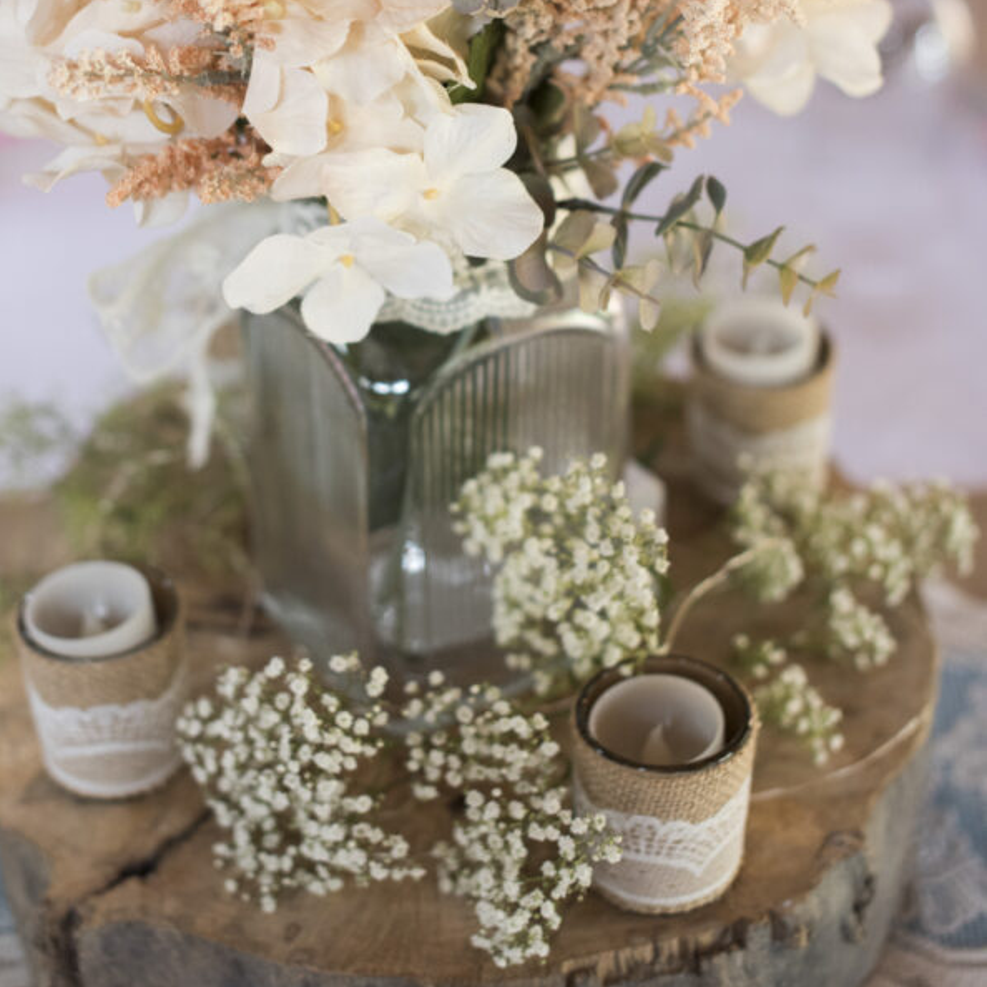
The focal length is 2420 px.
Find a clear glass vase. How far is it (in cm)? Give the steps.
Location: (411, 471)
Edges: (271, 613), (615, 301)
Size in the image = √((615 − 271)² + (613 − 301)²) = 464 px
Physical size ≈ 14.2 cm
Distance from the camera = focal length × physical size / size in the image = 2420 × 14.2 / 464 = 74.1 cm
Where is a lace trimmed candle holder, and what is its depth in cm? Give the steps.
Location: (670, 800)
Edges: (665, 909), (673, 653)
Size in the image = √((673 − 665)² + (909 − 653)²) = 256 px
Physical size ≈ 7.1 cm
Distance from the camera = focal length × physical size / size in the image = 2420 × 7.1 / 256 = 67.1 cm
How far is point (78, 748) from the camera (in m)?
0.725
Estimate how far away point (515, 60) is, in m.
0.658
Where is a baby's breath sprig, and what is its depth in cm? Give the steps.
Location: (333, 798)
Edges: (180, 733), (618, 856)
Size in the image = √((618 − 180)² + (856 − 733)²) = 455 px
Physical size ≈ 13.1 cm
Distance from the camera = focal length × physical size / size in the image = 2420 × 13.1 / 455 = 69.7 cm
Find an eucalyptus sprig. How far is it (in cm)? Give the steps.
Location: (613, 228)
Edges: (542, 235), (838, 270)
Size in the image = √((838 − 542)² + (270 − 235)²) = 298 px
Physical size ≈ 8.0 cm
Distance from the camera = focal length × physical size / size in the image = 2420 × 8.0 / 298 = 65.0 cm
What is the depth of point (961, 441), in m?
0.978
